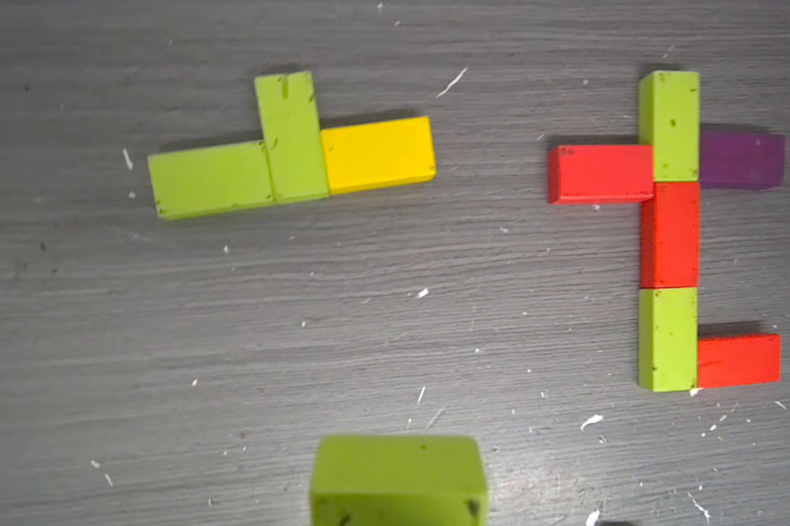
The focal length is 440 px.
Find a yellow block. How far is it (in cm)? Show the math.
Location: (373, 154)
Edge pixels: (325, 162), (432, 147)
Size in the image = √((432 - 325)² + (162 - 147)²) = 108 px
Physical size ≈ 5.9 cm
Distance = focal length · physical size / size in the image = 440 · 5.9 / 108 = 24.0 cm
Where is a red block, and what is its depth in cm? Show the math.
Location: (595, 173)
Edge pixels: (549, 175), (653, 173)
Size in the image = √((653 - 549)² + (175 - 173)²) = 104 px
Physical size ≈ 6.1 cm
Distance = focal length · physical size / size in the image = 440 · 6.1 / 104 = 25.8 cm
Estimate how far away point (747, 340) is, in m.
0.277
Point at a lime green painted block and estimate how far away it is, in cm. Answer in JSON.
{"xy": [670, 88], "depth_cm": 25.7}
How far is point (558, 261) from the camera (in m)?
0.274
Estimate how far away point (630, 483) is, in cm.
29.0
